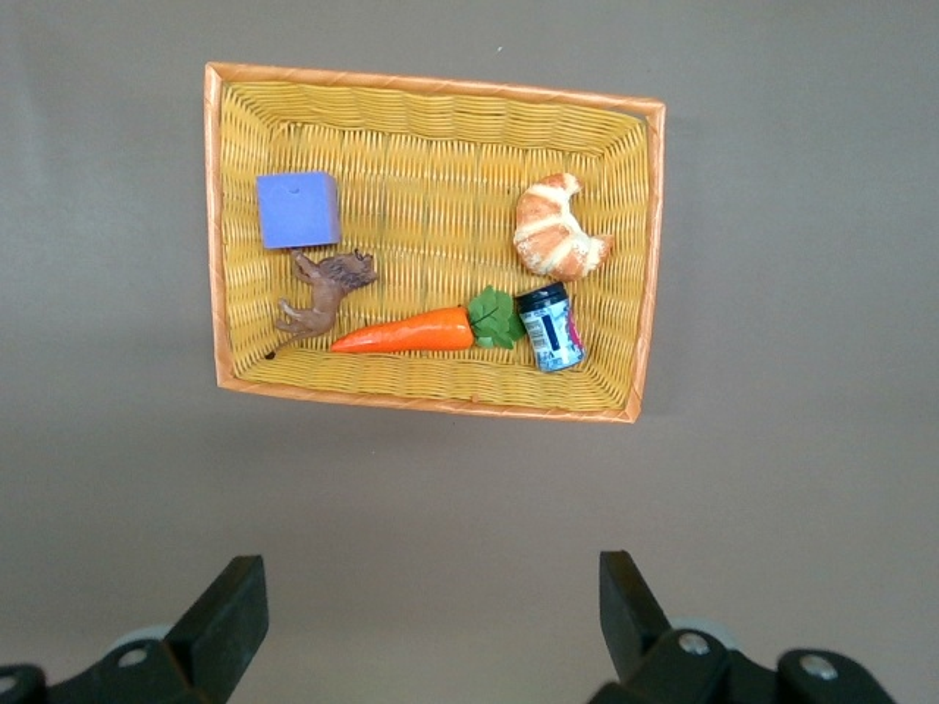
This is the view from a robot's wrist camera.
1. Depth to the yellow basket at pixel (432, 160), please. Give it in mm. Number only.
540
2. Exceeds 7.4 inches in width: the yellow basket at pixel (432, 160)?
yes
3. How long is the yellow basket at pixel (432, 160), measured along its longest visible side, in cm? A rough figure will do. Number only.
39
